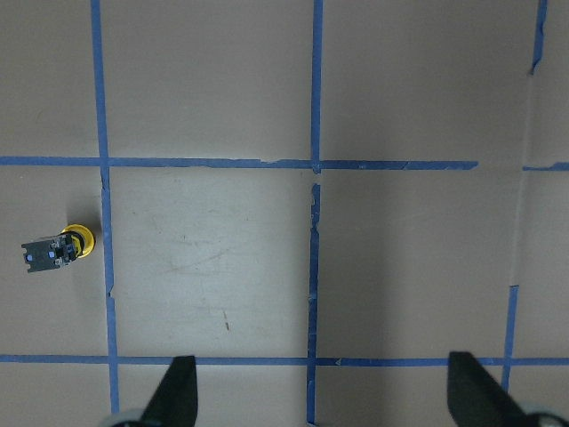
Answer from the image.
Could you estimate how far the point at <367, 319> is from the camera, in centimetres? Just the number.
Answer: 49.6
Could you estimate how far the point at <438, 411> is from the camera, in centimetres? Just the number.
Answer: 51.5
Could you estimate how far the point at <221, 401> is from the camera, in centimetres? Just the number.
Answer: 51.0
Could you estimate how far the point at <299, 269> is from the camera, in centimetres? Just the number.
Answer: 48.6
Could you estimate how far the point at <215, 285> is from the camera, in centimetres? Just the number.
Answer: 48.8
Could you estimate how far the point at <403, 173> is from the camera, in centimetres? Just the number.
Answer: 47.1
